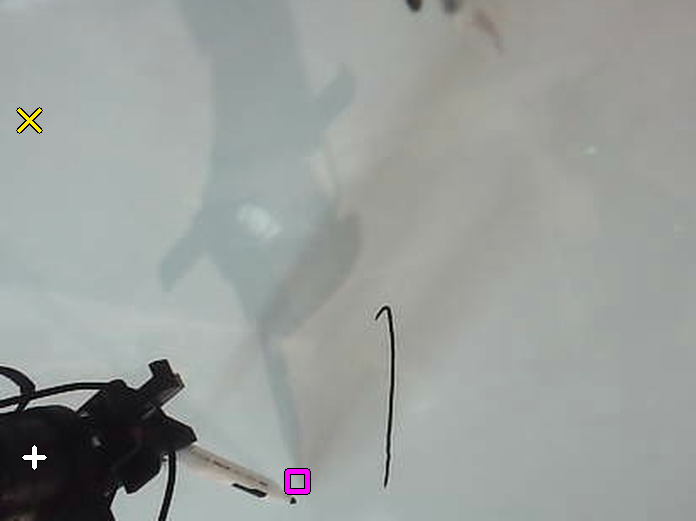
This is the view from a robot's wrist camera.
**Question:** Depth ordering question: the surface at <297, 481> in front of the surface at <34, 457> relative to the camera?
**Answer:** no

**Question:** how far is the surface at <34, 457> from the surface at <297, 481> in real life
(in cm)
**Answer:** It comes to 23.0 cm.

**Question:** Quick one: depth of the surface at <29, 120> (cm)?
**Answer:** That's 70.6 cm.

